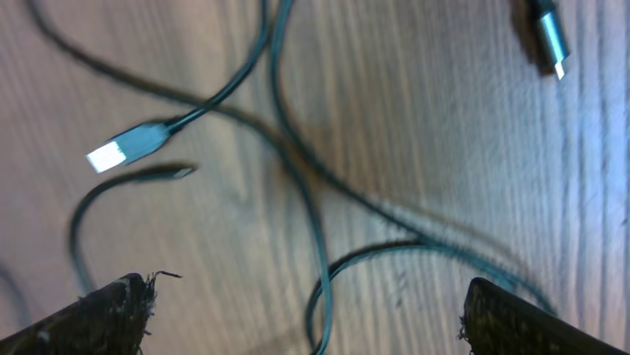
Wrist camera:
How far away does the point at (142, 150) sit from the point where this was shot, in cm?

18 cm.

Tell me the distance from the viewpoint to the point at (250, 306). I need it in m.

0.20 m.

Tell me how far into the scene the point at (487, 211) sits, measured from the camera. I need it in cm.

16 cm.

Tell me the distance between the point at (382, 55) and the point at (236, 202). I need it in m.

0.11 m.

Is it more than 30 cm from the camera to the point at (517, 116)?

No.

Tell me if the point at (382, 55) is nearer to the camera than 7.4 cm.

No.

